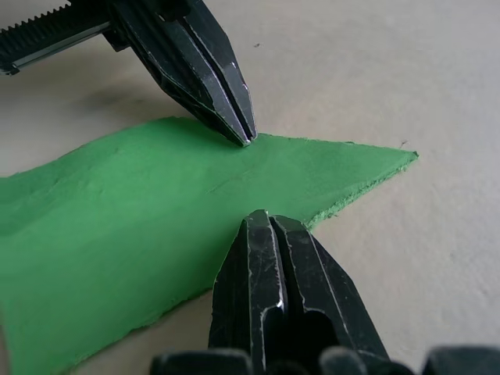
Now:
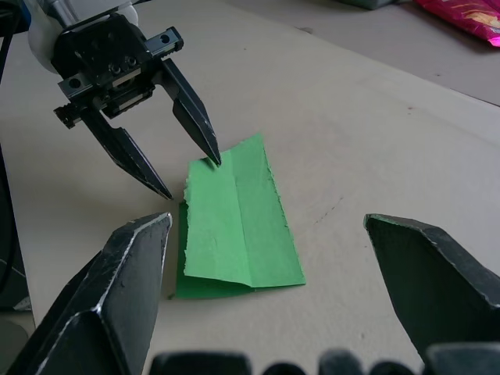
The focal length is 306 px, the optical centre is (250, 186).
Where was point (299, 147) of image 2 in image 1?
[336, 55]
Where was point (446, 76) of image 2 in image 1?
out of view
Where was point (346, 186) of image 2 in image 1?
[413, 124]
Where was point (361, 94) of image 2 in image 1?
out of view
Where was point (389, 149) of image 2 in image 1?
[483, 70]
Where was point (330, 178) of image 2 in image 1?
[387, 108]
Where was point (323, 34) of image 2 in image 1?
out of view
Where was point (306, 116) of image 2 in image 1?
[348, 11]
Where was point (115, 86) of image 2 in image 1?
out of view
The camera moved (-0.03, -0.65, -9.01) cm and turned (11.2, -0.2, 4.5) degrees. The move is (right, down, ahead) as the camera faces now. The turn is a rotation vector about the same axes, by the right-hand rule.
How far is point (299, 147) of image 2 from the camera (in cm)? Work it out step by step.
Same point in image 1: (336, 55)
Lens distortion: small
Without the rotation = (336, 55) rotated by (-11.2, 0.2, -4.5) degrees = (324, 115)
Shift in y = 115 - 147 = -32 px
Pixels from centre = 115 - 186 = -71 px
Depth = (focal length × move down - pixels from centre × move ahead) / shift = (306 × (-0.65) - (-71) × (-9.01)) / (-32) = (-198.9 - 639.71) / (-32) = -838.61 / (-32) = 26.2 cm
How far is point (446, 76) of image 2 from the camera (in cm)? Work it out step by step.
Same point in image 1: out of view, so can't triangulate
Depth ≈ 32.1 cm
